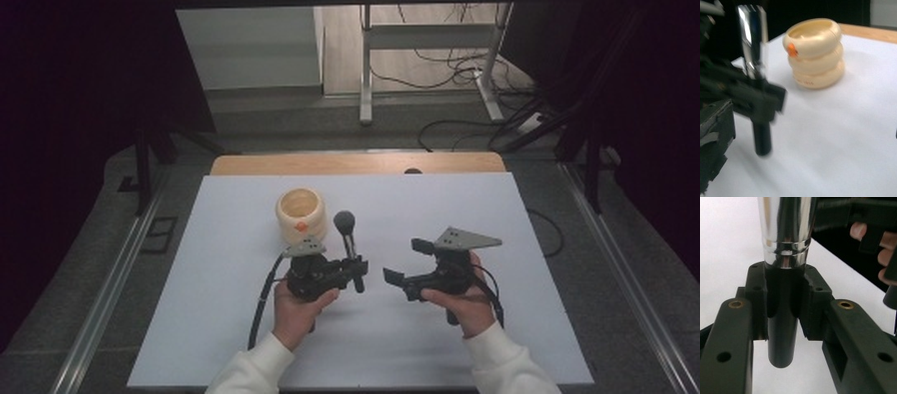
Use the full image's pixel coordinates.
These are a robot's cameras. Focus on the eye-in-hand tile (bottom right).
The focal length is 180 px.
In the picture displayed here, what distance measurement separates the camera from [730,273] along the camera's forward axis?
0.249 m

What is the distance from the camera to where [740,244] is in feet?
1.009

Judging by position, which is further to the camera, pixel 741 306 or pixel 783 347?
pixel 783 347

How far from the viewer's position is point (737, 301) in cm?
7.7

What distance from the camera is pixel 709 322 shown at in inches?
7.27

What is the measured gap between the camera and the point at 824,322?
88 mm

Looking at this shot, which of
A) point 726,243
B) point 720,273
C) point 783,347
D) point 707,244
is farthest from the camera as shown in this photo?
point 726,243

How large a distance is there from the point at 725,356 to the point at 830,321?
0.046 metres

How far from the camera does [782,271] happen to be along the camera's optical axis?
88mm

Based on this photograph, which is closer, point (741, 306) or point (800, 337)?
point (741, 306)

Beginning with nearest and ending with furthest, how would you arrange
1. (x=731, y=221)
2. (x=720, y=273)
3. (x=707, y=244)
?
(x=720, y=273) < (x=707, y=244) < (x=731, y=221)

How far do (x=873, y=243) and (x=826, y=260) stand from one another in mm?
235

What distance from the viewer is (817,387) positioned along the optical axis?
0.677 feet

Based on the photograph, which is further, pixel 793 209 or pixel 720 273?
pixel 720 273

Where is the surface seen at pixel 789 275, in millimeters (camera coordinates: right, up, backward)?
(-5, 10, -90)

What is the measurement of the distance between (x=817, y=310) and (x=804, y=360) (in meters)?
0.149

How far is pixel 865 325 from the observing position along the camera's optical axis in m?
0.071

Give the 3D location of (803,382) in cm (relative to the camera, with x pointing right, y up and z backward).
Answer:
(0.5, -9.5, -20.0)

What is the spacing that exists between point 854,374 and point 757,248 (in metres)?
0.306

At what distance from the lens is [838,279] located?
0.396 meters

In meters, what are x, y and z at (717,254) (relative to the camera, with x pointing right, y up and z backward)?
(-0.124, 0.064, -0.261)

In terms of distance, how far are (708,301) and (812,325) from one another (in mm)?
157

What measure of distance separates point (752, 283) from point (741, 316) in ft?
0.077
